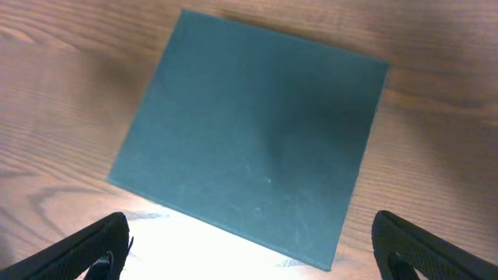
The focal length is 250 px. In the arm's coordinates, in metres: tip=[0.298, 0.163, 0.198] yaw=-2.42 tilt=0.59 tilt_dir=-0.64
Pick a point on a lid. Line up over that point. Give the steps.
Lid: at (249, 132)
Where the gripper would land: (266, 201)
Gap right in the picture: about -0.014 m
Gap up in the picture: about 0.058 m
Picture right, in the arm's axes = (cos(yaw), sin(yaw)) = (cos(-2.42), sin(-2.42)) = (-0.751, -0.661)
Picture up, in the arm's axes = (-sin(yaw), cos(yaw)) = (0.661, -0.751)
Move = gap right * picture right + gap up * picture up = -0.014 * (-0.751, -0.661) + 0.058 * (0.661, -0.751) = (0.049, -0.034) m
New position = tip + move = (0.298, 0.163) + (0.049, -0.034) = (0.347, 0.129) m
Length of the move = sqrt(0.049^2 + (-0.034)^2) = 0.060 m
Lined up before moving (within 0.02 m)? 0.060 >= 0.02, so no
